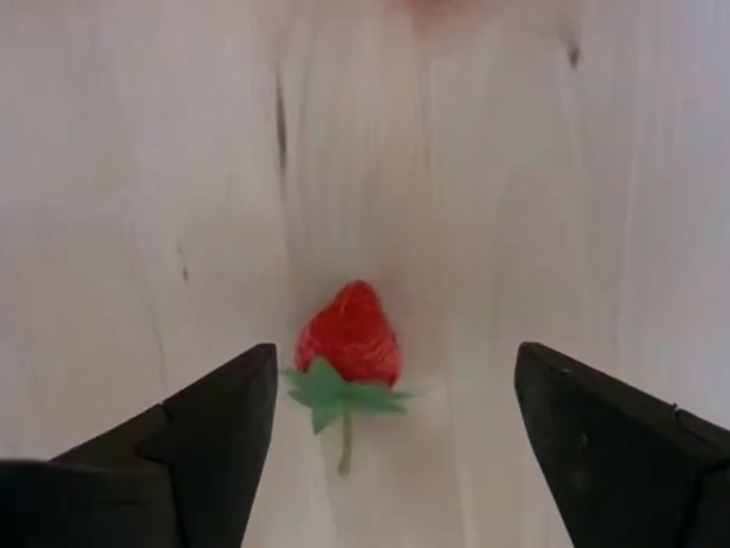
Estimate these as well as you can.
<question>Verify: the point at column 99, row 390 has smaller depth from the camera than the point at column 210, row 425.
(A) Yes
(B) No</question>
<answer>(B)</answer>
<question>Tell me the distance from the camera to the point at column 666, row 372.
(A) 666 mm
(B) 163 mm
(C) 329 mm</question>
<answer>(B)</answer>
<question>Depth estimate for the point at column 269, row 156, please.
(A) 228 mm
(B) 58 mm
(C) 92 mm
(D) 145 mm</question>
<answer>(D)</answer>
<question>Of the point at column 222, row 463 and the point at column 154, row 163, is the latter farther from the camera?
(A) No
(B) Yes</question>
<answer>(B)</answer>
<question>I need the actual distance from the point at column 269, row 156 to the point at column 210, row 425, not the on-screen one.
(A) 47 mm
(B) 23 mm
(C) 96 mm
(D) 196 mm</question>
<answer>(C)</answer>
<question>What's the range from the camera to the point at column 17, row 309?
(A) 304 mm
(B) 150 mm
(C) 74 mm
(D) 37 mm</question>
<answer>(B)</answer>
<question>Determine the distance from the point at column 666, row 372 to the point at column 222, row 463.
(A) 150 mm
(B) 265 mm</question>
<answer>(A)</answer>
<question>how far is it the point at column 99, row 390 to the point at column 154, row 163
(A) 76 mm
(B) 22 mm
(C) 41 mm</question>
<answer>(A)</answer>
